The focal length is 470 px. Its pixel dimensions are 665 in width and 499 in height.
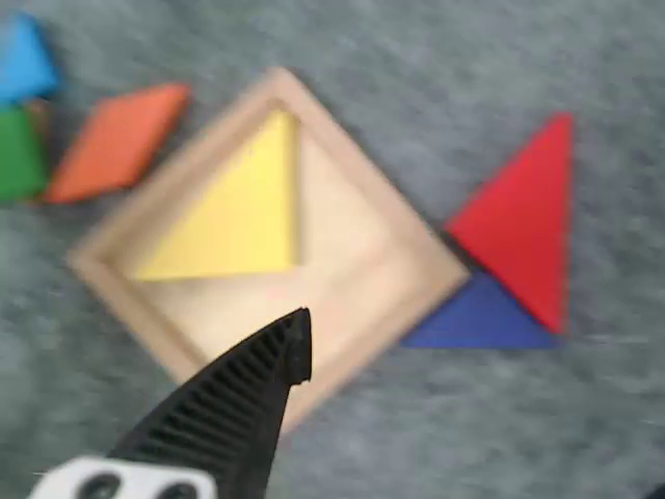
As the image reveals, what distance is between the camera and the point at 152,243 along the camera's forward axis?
0.733ft

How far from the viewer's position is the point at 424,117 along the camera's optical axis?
0.704 ft

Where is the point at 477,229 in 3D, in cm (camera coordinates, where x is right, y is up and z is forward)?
(6.6, 0.6, 20.8)

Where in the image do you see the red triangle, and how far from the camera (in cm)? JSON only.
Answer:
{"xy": [520, 222], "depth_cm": 20.7}

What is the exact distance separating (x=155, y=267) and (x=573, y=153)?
0.197m

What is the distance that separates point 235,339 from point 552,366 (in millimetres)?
147

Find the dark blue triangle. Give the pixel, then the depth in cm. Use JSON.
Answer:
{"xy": [478, 317], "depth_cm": 20.8}

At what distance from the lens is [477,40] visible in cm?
21.2

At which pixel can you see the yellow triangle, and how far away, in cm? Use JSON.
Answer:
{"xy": [240, 213], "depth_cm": 21.8}

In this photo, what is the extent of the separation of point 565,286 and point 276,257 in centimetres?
13.1

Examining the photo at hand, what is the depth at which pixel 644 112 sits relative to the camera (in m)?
0.208

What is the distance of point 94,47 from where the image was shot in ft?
0.758

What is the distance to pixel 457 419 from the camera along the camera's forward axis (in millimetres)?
220

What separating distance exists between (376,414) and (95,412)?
0.445 ft

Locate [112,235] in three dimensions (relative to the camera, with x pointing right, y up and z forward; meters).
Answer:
(-0.101, 0.004, 0.223)

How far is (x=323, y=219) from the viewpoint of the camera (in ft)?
0.720

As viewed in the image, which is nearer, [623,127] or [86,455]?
[623,127]

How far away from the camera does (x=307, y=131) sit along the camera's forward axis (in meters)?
0.217
